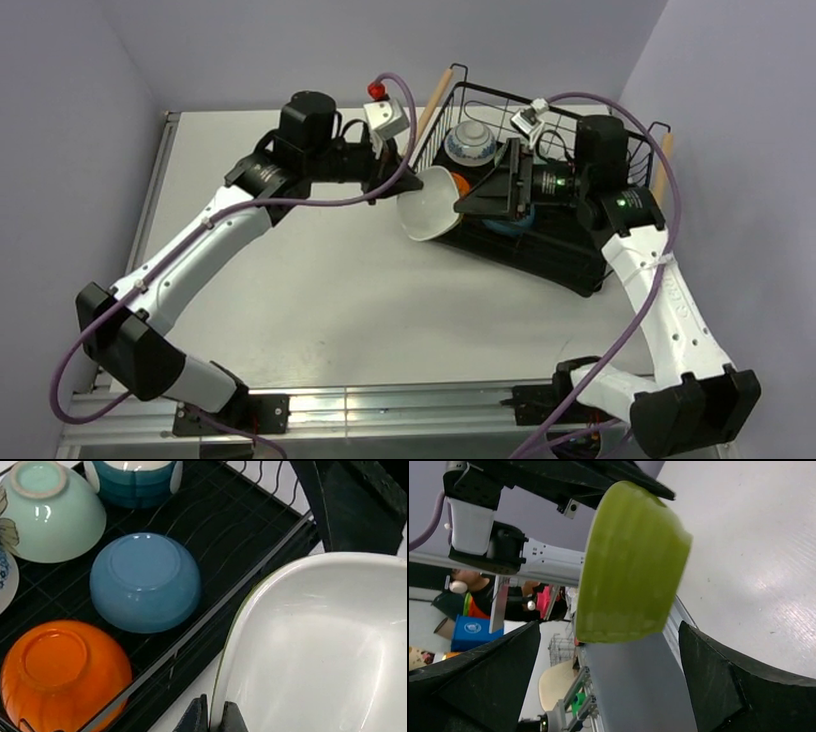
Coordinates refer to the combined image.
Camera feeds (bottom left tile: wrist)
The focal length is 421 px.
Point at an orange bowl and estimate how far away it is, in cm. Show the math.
Pixel: (66, 674)
Endpoints: (10, 718), (105, 633)
Apparent size = sqrt((105 - 10)**2 + (718 - 633)**2) = 127 px
Physical size ~ 11.0 cm
Depth = focal length * physical size / apparent size = 421 * 11.0 / 127 = 36.5 cm
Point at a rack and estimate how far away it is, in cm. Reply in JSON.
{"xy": [226, 519], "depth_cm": 52.5}
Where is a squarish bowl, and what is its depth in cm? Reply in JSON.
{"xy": [365, 669], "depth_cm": 17.4}
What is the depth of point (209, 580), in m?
0.489
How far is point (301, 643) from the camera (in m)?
0.164
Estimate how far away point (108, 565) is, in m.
0.409
